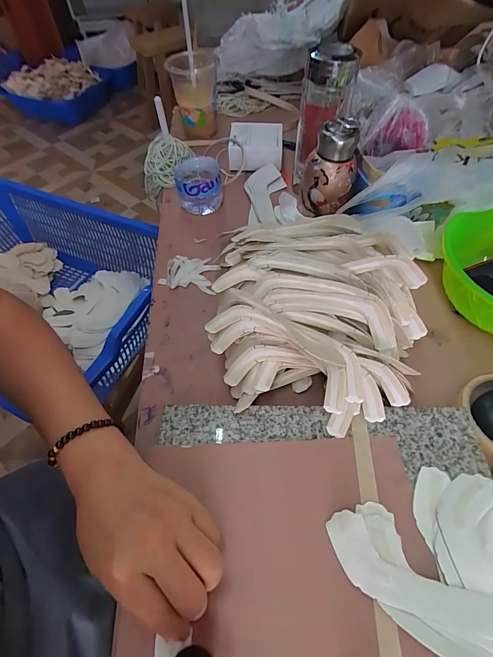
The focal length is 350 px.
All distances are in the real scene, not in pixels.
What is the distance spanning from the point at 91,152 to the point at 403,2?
6.350 feet

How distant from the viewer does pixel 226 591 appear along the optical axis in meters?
0.26

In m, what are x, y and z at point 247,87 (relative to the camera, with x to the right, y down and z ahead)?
(0.003, -0.557, 0.794)

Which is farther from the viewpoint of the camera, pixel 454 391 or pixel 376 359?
pixel 454 391

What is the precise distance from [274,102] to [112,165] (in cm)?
157.1

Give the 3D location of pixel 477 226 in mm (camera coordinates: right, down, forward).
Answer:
(289, -128, 431)

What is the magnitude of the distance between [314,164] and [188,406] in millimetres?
350

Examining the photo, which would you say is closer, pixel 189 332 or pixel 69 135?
pixel 189 332

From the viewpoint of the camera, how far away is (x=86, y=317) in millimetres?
659

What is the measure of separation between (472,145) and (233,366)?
40.1cm

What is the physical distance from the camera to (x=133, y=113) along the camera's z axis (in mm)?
2250

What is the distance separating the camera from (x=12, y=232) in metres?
0.84

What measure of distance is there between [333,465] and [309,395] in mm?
82

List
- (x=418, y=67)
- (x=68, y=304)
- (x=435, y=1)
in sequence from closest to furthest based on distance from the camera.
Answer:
1. (x=435, y=1)
2. (x=418, y=67)
3. (x=68, y=304)

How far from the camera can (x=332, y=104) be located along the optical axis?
18.83 inches

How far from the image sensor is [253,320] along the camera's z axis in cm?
35.6

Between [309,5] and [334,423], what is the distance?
0.76 metres

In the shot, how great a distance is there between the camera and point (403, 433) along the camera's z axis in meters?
0.32

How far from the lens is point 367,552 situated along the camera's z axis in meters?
0.26

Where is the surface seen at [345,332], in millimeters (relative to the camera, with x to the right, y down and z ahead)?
(101, 5, 354)

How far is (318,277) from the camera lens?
37.0 cm

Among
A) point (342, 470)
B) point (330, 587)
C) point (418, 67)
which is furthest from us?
point (418, 67)

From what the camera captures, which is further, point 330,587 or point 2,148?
point 2,148
